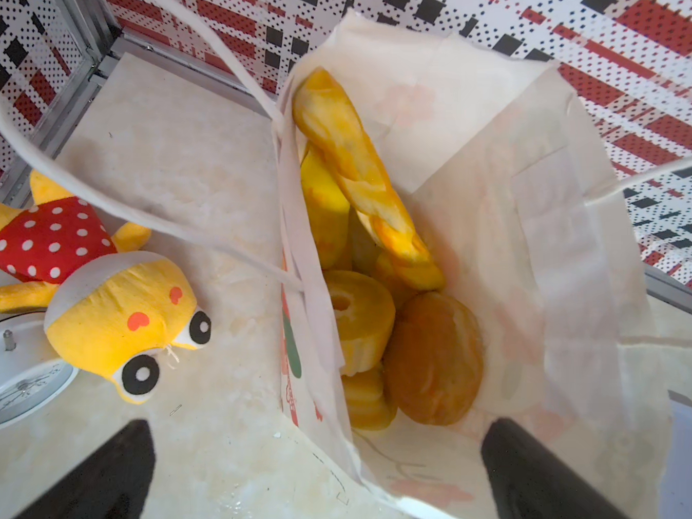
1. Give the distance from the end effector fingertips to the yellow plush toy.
23.7 cm
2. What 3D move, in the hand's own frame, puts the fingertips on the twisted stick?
2.1 cm to the right, 3.9 cm up and 13.1 cm forward
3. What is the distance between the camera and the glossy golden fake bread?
26.9 cm
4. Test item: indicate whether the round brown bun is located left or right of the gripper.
right
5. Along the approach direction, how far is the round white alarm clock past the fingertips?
11.5 cm
